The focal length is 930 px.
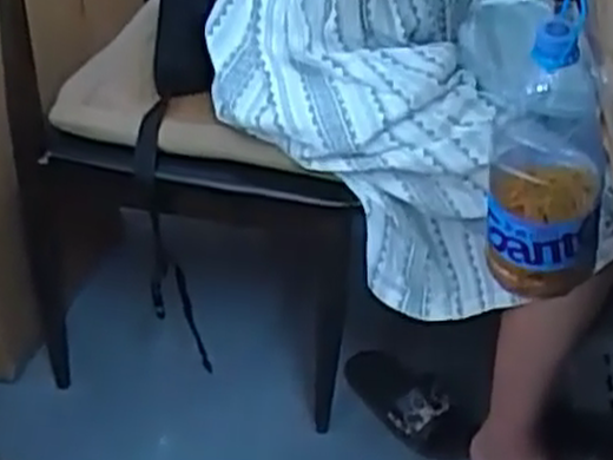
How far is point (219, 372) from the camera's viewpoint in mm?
1286

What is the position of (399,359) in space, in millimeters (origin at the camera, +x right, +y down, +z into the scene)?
(138, 188, 1380)

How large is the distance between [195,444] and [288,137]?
20.20 inches

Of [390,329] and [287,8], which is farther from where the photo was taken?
[390,329]

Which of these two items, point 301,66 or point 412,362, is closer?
point 301,66

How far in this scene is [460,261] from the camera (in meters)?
1.058

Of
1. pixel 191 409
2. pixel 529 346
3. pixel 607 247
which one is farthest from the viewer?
pixel 191 409

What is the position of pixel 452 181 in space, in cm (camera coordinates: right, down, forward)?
(15.5, -5.2, 98.0)

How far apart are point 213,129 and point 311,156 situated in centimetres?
14.3

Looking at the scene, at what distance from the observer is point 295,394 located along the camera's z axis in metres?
1.298

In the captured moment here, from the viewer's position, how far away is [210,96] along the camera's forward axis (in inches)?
44.05

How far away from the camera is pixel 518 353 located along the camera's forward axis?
1.053 metres

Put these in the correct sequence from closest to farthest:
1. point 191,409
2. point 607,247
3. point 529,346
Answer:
point 607,247 → point 529,346 → point 191,409

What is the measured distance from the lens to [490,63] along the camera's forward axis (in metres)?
1.082

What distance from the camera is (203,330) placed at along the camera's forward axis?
1.264 meters

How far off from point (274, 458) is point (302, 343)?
0.543 feet

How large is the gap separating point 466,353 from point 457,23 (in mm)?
494

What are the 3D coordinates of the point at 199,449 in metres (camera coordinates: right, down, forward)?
(-0.137, 0.294, 1.326)

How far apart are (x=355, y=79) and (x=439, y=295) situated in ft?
0.857

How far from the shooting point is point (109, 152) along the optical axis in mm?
1136

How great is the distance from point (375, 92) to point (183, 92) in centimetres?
30.0

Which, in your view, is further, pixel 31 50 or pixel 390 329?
pixel 390 329

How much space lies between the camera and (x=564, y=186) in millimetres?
739
